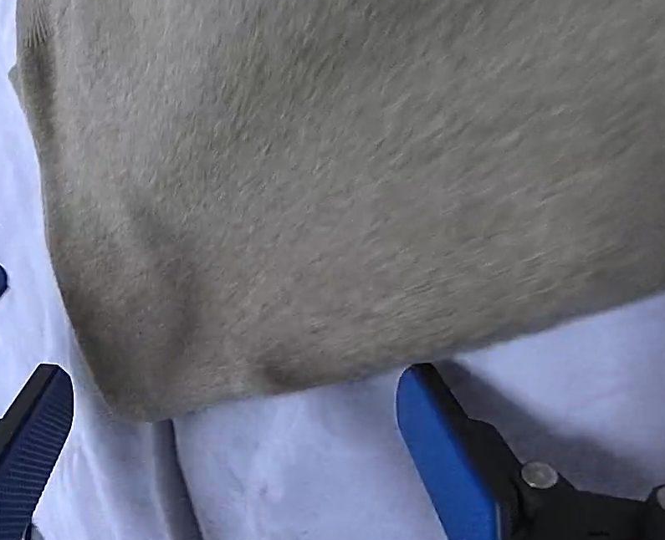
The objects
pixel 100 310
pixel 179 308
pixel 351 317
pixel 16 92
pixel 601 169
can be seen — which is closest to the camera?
pixel 601 169

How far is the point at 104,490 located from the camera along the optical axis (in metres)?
0.266

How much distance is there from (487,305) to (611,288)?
0.024m

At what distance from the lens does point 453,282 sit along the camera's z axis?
96 millimetres

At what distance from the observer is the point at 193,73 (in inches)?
5.37

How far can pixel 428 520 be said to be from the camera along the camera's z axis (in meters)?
0.118

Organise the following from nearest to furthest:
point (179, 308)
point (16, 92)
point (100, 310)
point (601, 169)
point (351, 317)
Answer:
point (601, 169)
point (351, 317)
point (179, 308)
point (100, 310)
point (16, 92)

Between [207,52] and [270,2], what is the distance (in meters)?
0.028

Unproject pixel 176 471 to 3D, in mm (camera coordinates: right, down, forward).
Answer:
(-65, 90, 208)

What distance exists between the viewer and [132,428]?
0.225 m

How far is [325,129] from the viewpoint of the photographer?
0.361ft

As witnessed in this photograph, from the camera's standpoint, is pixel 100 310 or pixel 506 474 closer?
pixel 506 474

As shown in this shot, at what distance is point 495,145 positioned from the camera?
0.278 feet

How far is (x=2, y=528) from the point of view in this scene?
6.6 cm

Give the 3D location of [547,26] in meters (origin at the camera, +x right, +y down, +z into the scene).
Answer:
(0.037, -0.039, 0.073)

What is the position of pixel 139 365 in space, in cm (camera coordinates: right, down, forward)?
(-7.7, 4.0, 19.6)

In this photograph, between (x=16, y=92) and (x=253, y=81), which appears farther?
(x=16, y=92)

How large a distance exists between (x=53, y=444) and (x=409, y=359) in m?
0.078

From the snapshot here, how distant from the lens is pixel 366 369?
117 mm

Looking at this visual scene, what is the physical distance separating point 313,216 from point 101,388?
173mm

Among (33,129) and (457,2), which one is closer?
(457,2)

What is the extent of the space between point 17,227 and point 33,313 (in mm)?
60
